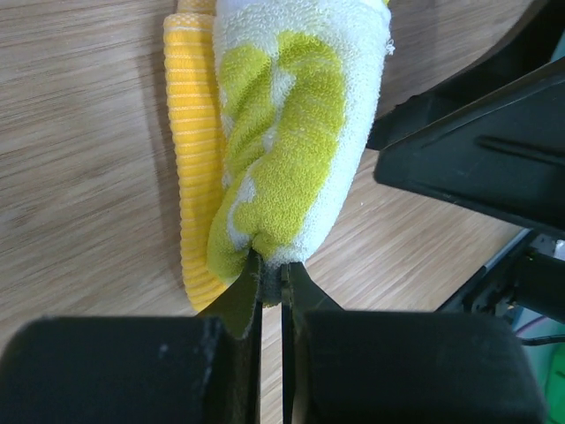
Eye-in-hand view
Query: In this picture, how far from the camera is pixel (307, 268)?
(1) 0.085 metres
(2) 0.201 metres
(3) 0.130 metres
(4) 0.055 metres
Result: (2) 0.201 metres
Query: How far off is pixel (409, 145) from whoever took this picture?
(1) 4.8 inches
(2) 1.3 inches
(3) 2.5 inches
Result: (1) 4.8 inches
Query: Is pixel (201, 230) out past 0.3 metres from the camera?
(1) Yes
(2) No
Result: (2) No
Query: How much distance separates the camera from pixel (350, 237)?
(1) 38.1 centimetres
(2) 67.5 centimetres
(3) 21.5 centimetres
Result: (3) 21.5 centimetres
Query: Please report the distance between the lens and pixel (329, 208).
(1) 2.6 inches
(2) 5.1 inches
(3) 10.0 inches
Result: (2) 5.1 inches
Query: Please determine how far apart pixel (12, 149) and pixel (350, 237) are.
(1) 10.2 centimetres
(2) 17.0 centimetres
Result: (2) 17.0 centimetres
